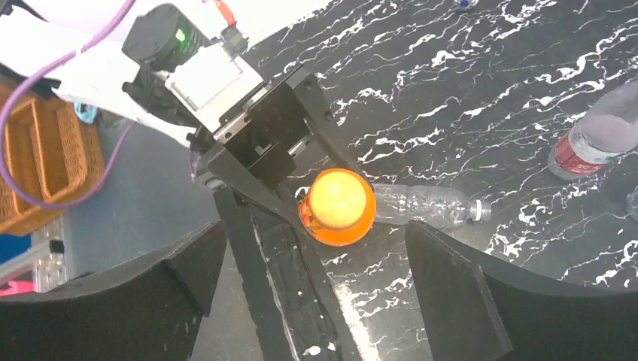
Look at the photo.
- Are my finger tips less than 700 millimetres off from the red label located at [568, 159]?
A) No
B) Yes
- B
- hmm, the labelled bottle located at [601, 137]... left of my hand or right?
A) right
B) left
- A
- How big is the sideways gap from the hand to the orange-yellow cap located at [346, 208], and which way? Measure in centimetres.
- 2.0 centimetres right
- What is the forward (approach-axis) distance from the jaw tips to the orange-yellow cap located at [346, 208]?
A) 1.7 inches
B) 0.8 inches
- A
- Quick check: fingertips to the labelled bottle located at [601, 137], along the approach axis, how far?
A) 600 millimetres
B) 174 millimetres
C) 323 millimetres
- B
